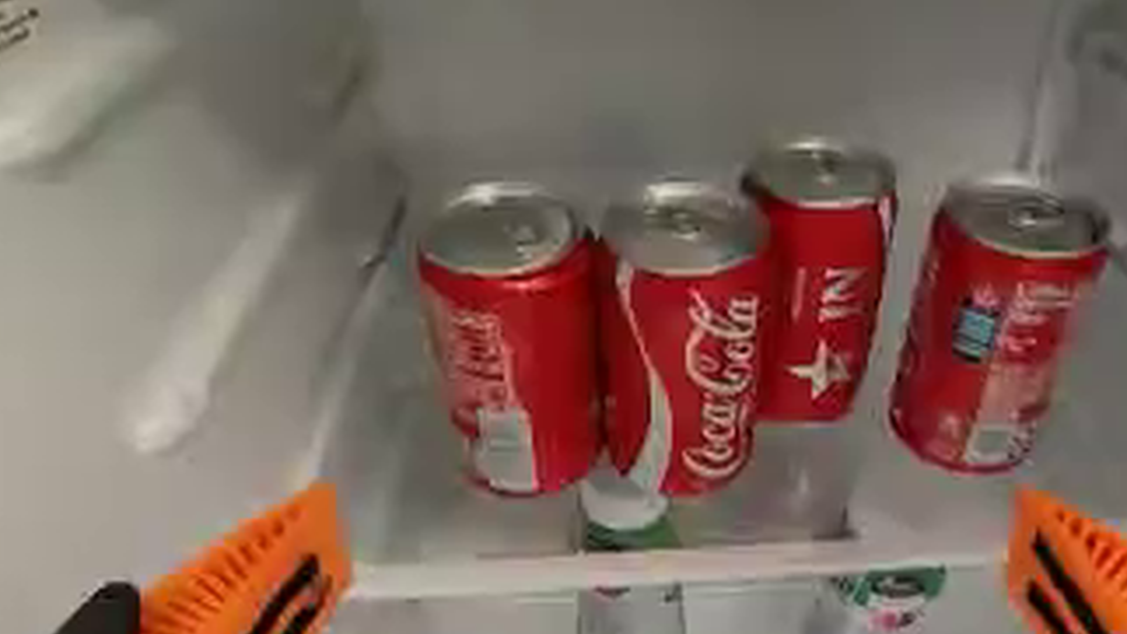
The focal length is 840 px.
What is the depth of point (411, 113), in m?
0.45
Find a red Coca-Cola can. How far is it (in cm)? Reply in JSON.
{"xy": [687, 274], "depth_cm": 26.3}
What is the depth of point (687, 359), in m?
0.28
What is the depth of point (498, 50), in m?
0.44
